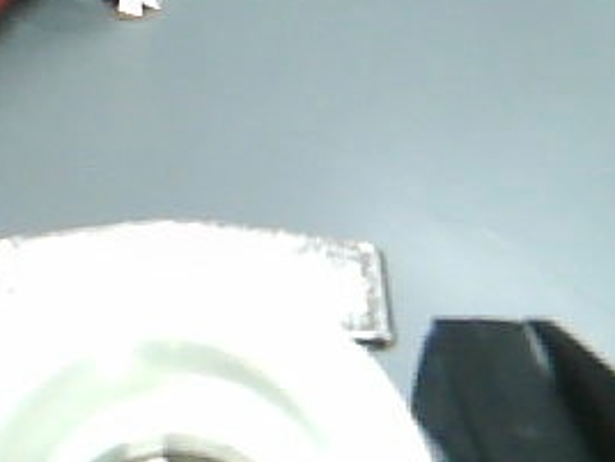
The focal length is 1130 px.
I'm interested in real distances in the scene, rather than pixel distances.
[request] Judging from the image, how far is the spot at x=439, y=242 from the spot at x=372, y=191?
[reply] 0.10 meters
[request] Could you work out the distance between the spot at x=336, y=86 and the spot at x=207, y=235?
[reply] 1.39 meters
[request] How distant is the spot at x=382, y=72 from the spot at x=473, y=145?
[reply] 0.16 meters
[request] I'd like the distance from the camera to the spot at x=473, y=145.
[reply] 1.48 meters
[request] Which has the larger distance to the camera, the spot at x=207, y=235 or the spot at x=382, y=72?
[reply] the spot at x=382, y=72
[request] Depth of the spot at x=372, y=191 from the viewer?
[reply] 1.42 meters
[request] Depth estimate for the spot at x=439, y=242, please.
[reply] 1.40 meters
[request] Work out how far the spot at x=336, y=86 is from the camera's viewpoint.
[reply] 1.50 meters
